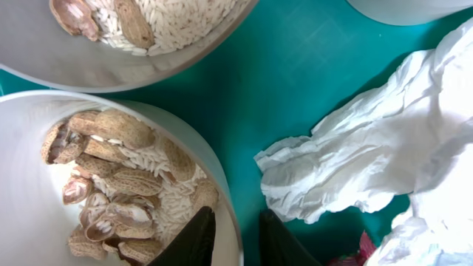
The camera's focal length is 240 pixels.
the matte cylindrical cup at (38,222) lateral displacement (cm): left 10.1
TCP to the matte cylindrical cup at (38,222) along tool axis (cm): 1.8
